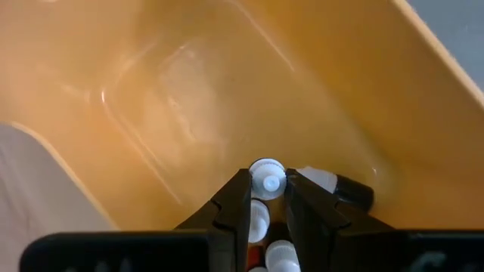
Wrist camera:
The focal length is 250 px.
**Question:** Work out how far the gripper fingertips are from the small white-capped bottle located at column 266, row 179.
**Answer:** 0.6cm

